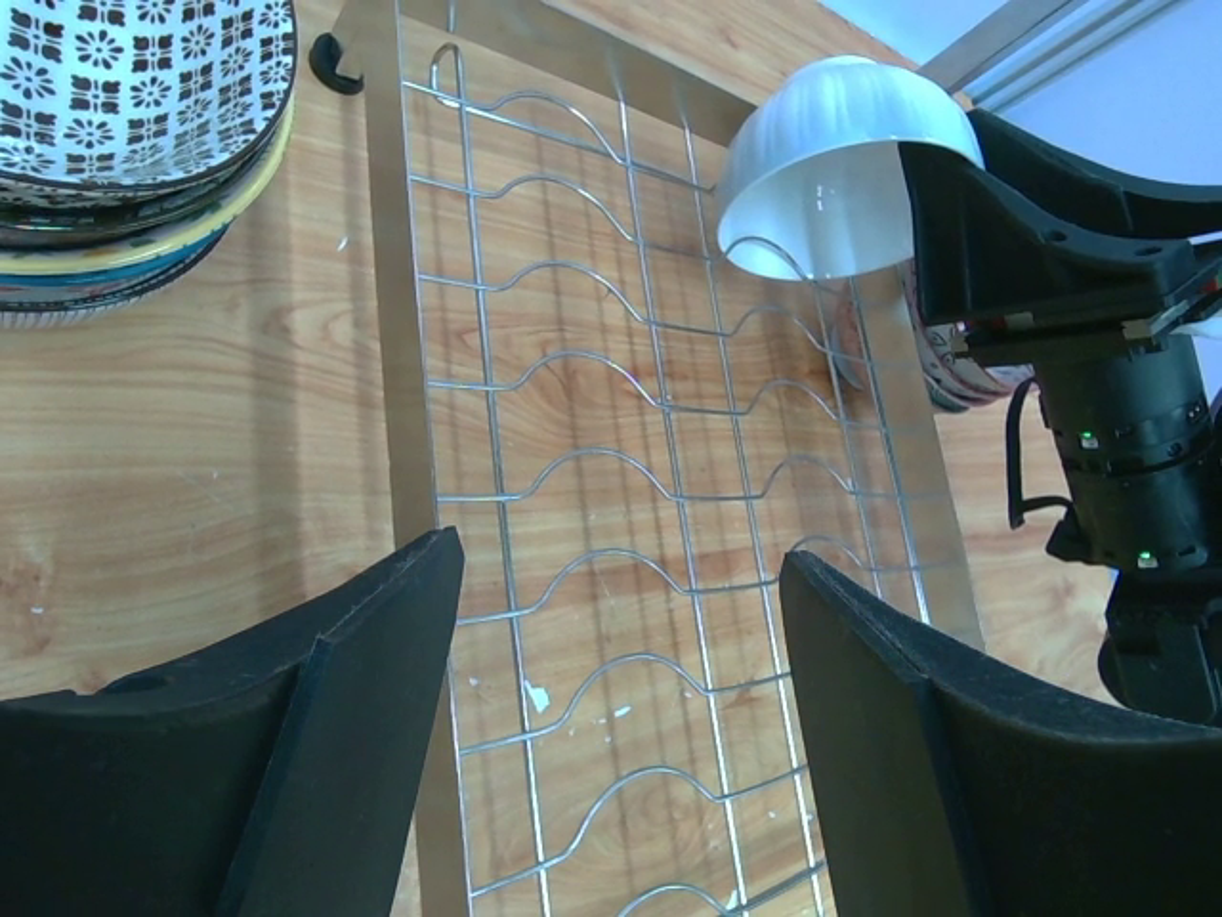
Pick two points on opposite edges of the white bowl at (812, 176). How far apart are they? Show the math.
Physical size ≈ 11.2 cm
Edge pixels: (762, 275), (916, 75)
Size in pixels = √((916 − 762)² + (275 − 75)²) = 252 px
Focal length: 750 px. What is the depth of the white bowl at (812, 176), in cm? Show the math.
Depth = focal length × physical size / size in pixels = 750 × 11.2 / 252 = 33.3 cm
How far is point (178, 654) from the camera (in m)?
0.220
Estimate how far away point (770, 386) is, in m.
0.433
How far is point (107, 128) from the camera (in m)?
0.177
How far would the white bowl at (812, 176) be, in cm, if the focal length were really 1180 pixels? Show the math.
Depth = focal length × physical size / size in pixels = 1180 × 11.2 / 252 = 52.4 cm
